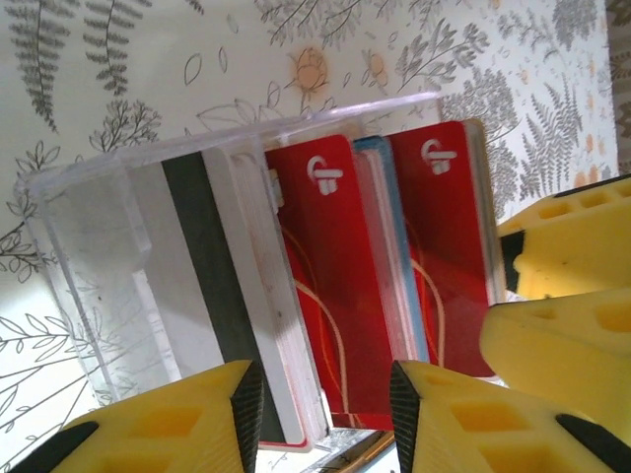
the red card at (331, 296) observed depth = 11.5 cm
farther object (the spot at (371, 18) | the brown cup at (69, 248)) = Brown cup not found
